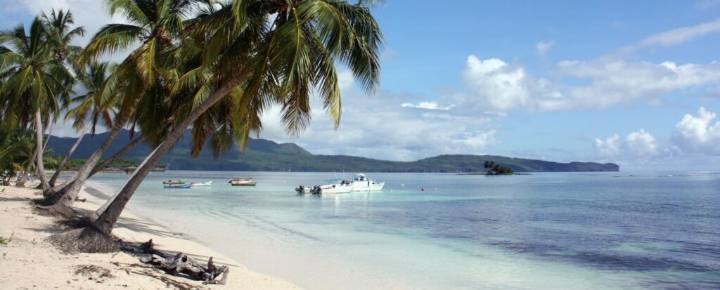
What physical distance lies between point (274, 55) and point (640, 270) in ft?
38.6

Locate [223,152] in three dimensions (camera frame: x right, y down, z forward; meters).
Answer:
(-4.80, 0.27, 16.59)

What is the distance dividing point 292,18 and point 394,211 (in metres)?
23.3

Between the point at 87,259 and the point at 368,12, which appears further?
the point at 368,12

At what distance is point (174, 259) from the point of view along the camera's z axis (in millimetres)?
8820

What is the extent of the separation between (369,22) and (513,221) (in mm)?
19249

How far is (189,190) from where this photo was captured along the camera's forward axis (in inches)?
2122

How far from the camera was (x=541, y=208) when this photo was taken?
3581 centimetres

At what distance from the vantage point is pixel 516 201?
42.3 meters

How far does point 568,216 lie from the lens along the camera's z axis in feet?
96.1

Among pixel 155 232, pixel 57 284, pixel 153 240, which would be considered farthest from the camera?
pixel 155 232

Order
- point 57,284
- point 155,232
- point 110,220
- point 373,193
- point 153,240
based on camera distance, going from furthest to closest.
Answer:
point 373,193 > point 155,232 > point 153,240 > point 110,220 > point 57,284

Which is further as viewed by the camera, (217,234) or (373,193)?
(373,193)

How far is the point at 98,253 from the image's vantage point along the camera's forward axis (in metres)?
9.03

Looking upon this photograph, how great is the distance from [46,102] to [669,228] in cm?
2941

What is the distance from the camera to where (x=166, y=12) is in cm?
1423

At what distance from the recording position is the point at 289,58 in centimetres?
820

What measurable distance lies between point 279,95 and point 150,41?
183 inches

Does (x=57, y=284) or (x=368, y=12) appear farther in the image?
(x=368, y=12)

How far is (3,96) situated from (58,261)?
15.1m

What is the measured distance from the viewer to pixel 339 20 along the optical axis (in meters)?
8.38

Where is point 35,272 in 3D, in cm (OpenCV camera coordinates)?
(-456, 179, 665)

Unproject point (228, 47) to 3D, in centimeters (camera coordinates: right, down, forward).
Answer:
(-271, -202, 977)
